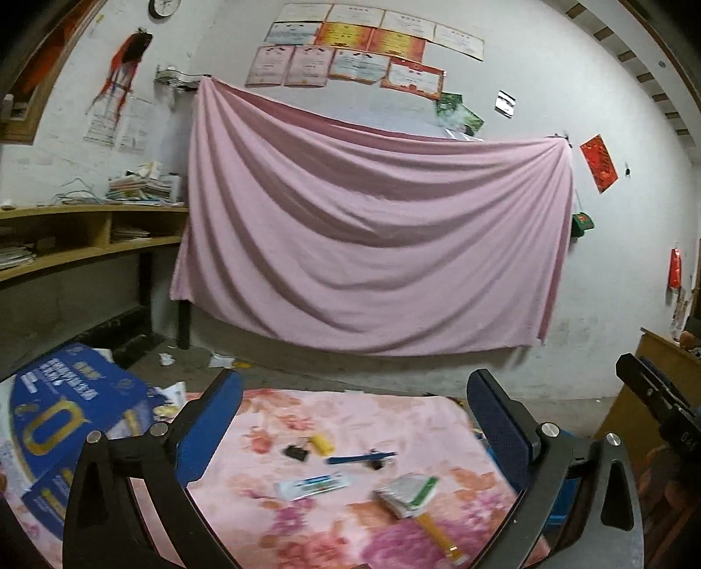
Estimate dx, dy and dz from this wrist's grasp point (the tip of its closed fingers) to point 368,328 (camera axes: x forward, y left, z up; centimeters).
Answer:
(93.2, -6.4, -9.8)

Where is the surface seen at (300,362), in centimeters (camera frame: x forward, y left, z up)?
(120.4, 23.7, -31.0)

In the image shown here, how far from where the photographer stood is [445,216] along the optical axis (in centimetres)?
99.5

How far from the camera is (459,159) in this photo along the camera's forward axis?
3.084 feet

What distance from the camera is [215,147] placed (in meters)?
0.87

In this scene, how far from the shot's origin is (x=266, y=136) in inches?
35.76

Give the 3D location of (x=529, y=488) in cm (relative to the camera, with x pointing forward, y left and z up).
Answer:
(4.1, -4.2, -4.6)

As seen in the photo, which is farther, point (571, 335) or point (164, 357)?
point (571, 335)

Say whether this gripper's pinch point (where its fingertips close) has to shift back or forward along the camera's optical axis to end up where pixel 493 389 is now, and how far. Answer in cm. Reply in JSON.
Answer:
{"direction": "back", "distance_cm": 4.6}

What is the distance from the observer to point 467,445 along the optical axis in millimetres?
290

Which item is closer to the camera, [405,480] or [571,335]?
[405,480]

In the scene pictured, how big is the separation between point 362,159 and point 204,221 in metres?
0.67

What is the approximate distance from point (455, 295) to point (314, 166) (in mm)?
764

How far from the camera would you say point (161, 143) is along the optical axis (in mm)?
926

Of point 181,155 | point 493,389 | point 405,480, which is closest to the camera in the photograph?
point 493,389

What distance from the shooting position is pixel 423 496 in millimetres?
203

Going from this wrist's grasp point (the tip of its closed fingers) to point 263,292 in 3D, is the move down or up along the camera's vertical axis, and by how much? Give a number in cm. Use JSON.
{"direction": "up", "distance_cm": 4.8}

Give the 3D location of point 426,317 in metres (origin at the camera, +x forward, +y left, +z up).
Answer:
(1.060, -0.299, -0.087)

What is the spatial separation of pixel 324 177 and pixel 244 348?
841 mm

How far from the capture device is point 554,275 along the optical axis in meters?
1.01

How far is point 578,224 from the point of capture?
36.27 inches

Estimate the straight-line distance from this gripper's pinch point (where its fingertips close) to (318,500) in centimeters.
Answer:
16.3

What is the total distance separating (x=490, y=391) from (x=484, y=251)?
109.7 cm

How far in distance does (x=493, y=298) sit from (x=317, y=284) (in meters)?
0.74

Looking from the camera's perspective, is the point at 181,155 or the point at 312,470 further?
the point at 181,155

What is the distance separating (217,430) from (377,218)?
0.99 meters

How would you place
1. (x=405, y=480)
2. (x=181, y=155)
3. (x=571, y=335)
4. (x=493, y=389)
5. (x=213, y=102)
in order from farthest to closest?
(x=571, y=335), (x=181, y=155), (x=213, y=102), (x=405, y=480), (x=493, y=389)
